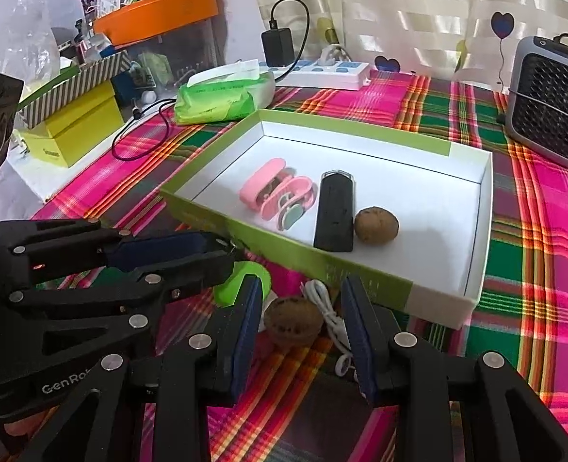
Okay, pixel <393, 294> versus pixel <430, 188>: which one's closer to the camera? Answer: Pixel <393, 294>.
Tell me the distance between the camera and pixel <162, 331>. (Unit: mm) No need to be exact. Answer: 182 mm.
What is the depth value of pixel <419, 377> (mm)? No need to be exact. Answer: 62 mm.
Which one is deeper in the image, pixel <391, 421> or pixel <369, 159>? Answer: Pixel <369, 159>.
Pixel <430, 188> from pixel <162, 331>, distance (mm)? No need to be exact. Answer: 235 mm.
